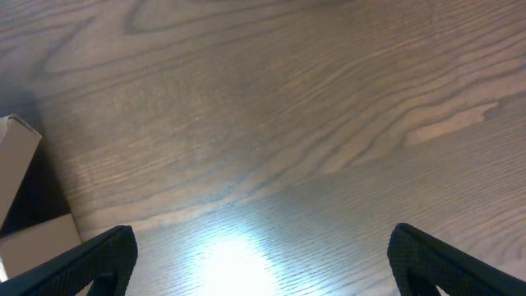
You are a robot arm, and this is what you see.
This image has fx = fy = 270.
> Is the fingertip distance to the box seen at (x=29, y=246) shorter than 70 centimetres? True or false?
True
